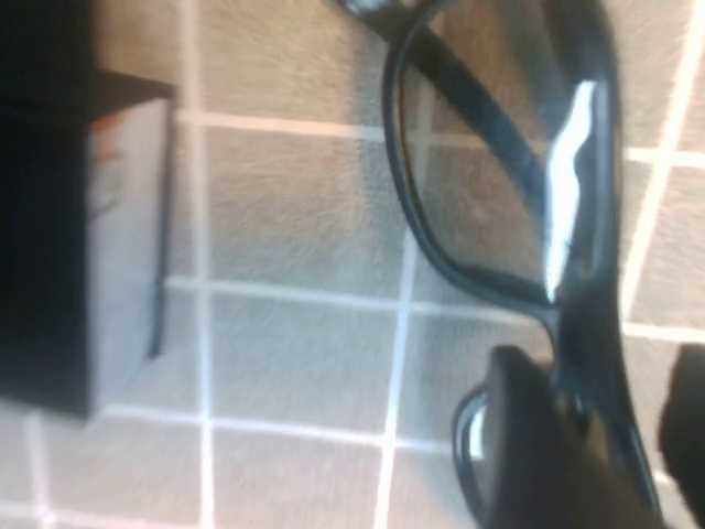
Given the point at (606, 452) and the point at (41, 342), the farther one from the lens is the point at (606, 452).
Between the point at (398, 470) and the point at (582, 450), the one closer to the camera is the point at (582, 450).
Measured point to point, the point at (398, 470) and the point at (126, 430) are 7.7 centimetres apart.
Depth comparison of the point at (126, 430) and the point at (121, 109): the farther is the point at (126, 430).
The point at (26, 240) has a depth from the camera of 12.6 centimetres.
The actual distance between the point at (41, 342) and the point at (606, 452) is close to 13.2 centimetres.
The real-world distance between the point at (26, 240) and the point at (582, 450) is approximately 10.3 centimetres.
